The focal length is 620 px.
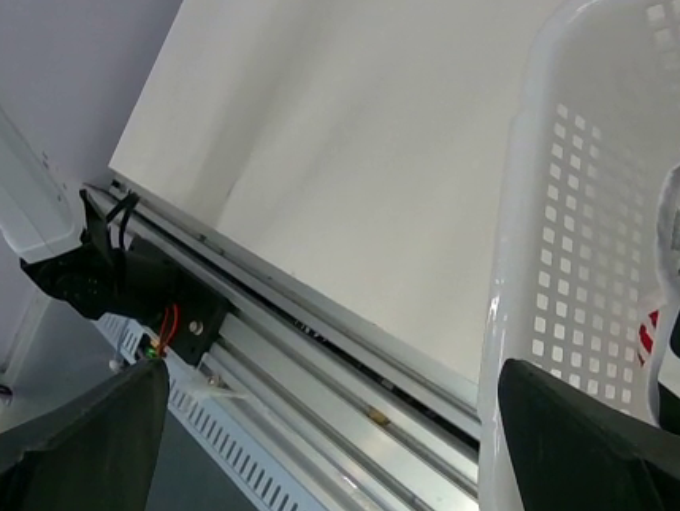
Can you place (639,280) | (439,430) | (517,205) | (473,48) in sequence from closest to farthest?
(517,205)
(639,280)
(439,430)
(473,48)

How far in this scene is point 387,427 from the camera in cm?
41.7

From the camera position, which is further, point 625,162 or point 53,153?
point 53,153

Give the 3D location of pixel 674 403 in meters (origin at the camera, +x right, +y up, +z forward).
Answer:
(0.132, -0.059, 0.241)

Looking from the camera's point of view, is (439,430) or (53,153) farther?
(53,153)

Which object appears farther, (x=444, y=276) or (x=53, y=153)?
(x=53, y=153)

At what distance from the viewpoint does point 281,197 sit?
0.562 metres

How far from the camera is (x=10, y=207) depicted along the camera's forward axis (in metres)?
0.454

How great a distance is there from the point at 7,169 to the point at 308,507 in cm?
31.8

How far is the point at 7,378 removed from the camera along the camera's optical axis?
83.7cm

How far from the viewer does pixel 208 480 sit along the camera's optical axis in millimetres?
512

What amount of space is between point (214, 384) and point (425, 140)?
274 millimetres

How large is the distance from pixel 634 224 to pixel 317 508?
279 mm

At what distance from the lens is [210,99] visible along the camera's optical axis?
27.30 inches

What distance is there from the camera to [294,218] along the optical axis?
1.777 ft

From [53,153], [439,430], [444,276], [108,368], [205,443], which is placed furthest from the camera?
[53,153]

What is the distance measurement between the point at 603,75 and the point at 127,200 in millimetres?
469

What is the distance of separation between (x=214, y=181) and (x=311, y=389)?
27.0 centimetres

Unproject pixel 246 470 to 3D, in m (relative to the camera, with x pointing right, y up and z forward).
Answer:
(-0.075, -0.172, 0.487)

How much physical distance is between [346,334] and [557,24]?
0.848 feet

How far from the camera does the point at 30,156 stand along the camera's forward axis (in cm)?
44.1

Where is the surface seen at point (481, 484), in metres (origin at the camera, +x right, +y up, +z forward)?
(0.058, -0.094, 0.249)

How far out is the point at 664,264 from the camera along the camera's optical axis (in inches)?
11.76
